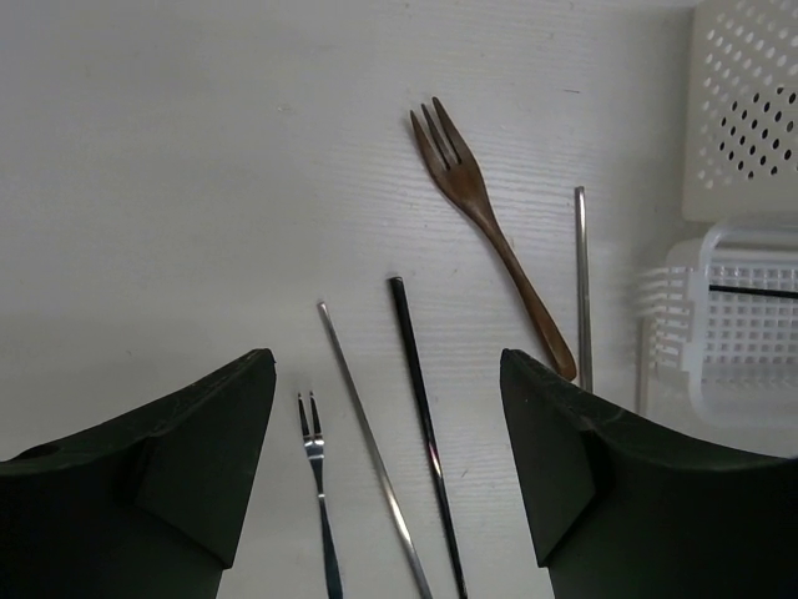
Operator: After a 3 in push forward along its pointing axis, is the end effector still shy of the dark chopstick at (425, 424)?
Robot: No.
Operator: How far does the arm still need to advance before the fingertips are even with the silvery chopstick at (368, 437)? A rough figure will do.
Robot: Around 1 in.
Operator: Tell me how far the end effector's fingertips are from the small fork at (314, 463). A rough figure will do.
Robot: Around 5 in.
Operator: What's the remaining forward stroke to the wooden fork at (480, 219)? A rough figure will do.
Robot: Around 4 in.
Operator: Quick one: lateral offset from the jaws to the wooden fork at (480, 219)? A rough figure will do.
Robot: Right 2 in.
Operator: Where does the dark chopstick at (425, 424) sit, left or right, with respect to the gripper?
Robot: Right.
